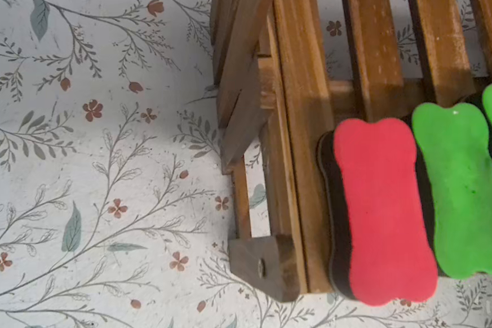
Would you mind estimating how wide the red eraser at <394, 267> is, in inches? 1.2
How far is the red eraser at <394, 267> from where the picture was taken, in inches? 5.6
